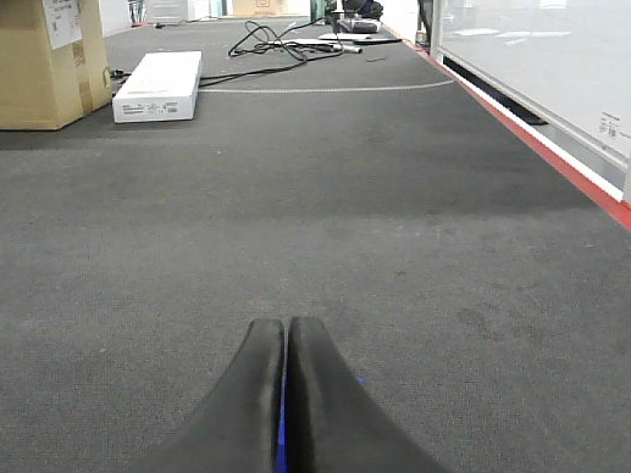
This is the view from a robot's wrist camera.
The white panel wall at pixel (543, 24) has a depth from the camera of 96.0 cm.
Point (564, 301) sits 49.2 cm from the camera.
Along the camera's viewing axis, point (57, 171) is 81.9 cm out.
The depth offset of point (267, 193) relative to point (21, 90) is -26.3 cm.
